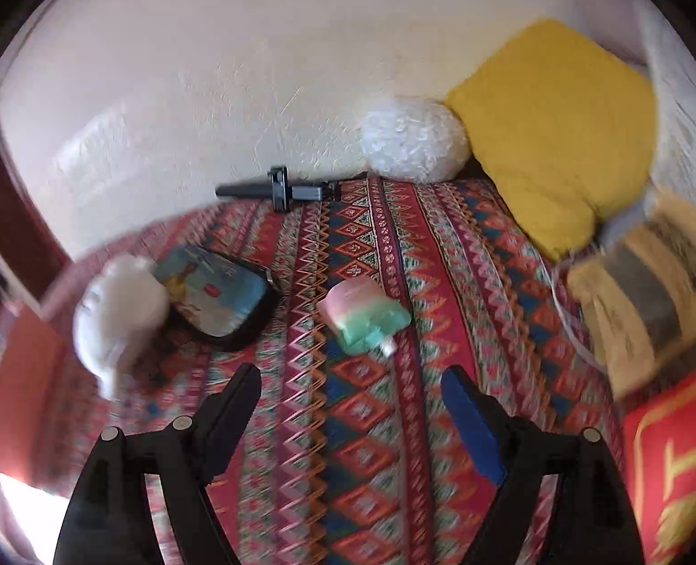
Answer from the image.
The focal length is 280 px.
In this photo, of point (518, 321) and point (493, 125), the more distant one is point (493, 125).
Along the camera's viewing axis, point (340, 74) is 409 mm out.
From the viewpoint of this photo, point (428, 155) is 411 mm away.
